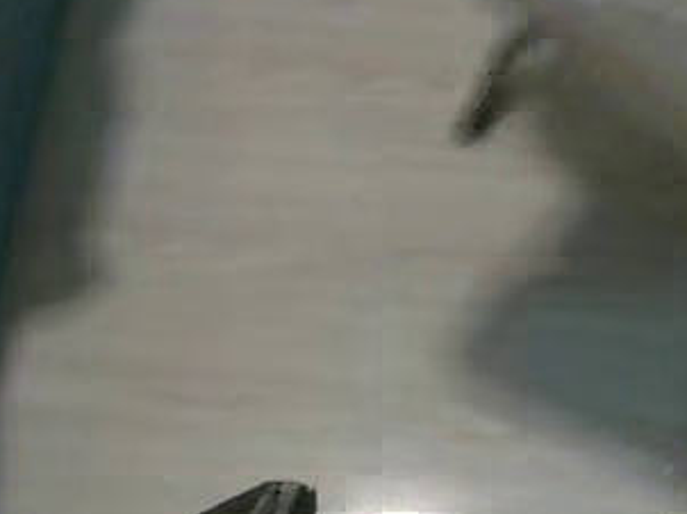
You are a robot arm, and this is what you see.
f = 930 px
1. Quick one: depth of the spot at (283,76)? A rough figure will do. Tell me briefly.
The camera is separated from the spot at (283,76) by 87 centimetres.
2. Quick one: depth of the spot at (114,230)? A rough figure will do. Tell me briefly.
The camera is separated from the spot at (114,230) by 84 centimetres.
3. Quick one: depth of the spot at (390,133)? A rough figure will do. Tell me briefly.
The camera is separated from the spot at (390,133) by 85 centimetres.
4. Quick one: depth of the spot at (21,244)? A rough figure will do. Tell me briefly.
The camera is separated from the spot at (21,244) by 84 centimetres.
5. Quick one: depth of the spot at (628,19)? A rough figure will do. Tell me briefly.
The camera is separated from the spot at (628,19) by 38 centimetres.
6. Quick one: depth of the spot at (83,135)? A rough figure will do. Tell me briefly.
The camera is separated from the spot at (83,135) by 86 centimetres.
